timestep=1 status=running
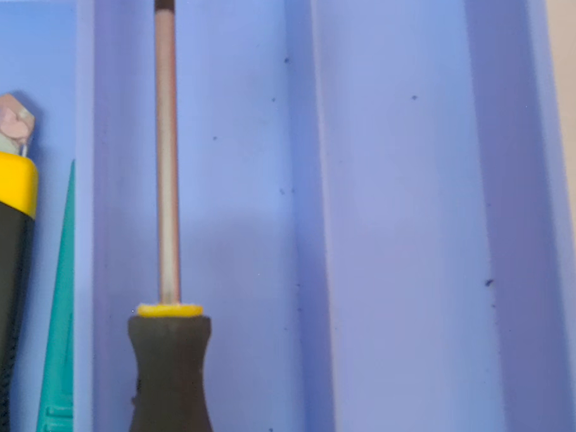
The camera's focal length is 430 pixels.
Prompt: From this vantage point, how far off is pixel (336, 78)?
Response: 14.6 cm

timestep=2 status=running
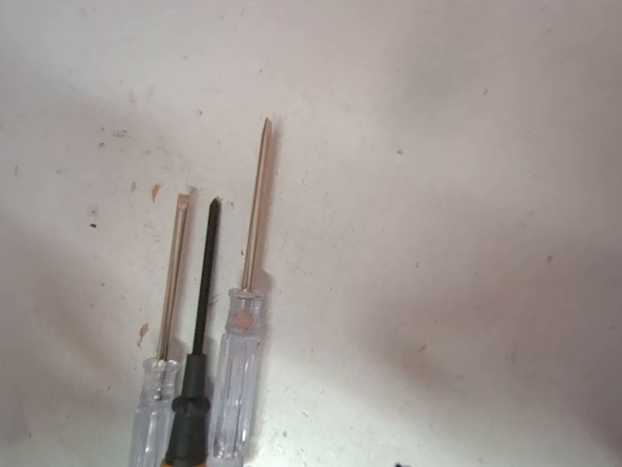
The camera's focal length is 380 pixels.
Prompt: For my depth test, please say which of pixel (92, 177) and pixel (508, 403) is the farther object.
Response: Pixel (92, 177)

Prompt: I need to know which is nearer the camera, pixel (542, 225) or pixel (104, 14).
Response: Pixel (542, 225)

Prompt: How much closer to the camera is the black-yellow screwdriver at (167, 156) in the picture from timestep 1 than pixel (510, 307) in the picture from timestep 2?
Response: 5.3 cm

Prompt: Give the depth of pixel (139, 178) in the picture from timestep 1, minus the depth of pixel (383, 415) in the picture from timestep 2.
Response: -3.2 cm

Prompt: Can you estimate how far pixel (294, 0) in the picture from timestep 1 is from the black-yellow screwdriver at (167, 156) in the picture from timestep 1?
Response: 7.2 cm

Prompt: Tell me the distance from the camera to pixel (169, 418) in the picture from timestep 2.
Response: 16.2 cm

